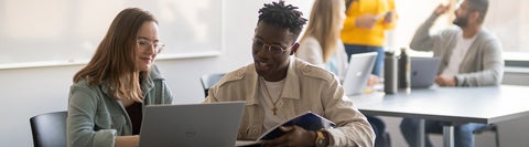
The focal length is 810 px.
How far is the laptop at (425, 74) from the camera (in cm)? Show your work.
Opposite edges: (425, 57), (425, 88)
True span ≈ 16.2 cm
Span in pixels = 88 − 57 = 31 px
Distance from the camera = focal length × true span ÷ span in pixels = 810 × 16.2 ÷ 31 = 423.3 cm
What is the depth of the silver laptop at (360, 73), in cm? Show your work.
Opposite edges: (364, 53), (351, 95)
True span ≈ 21.5 cm
Span in pixels = √((364 − 351)² + (95 − 53)²) = 44 px
Distance from the camera = focal length × true span ÷ span in pixels = 810 × 21.5 ÷ 44 = 395.8 cm
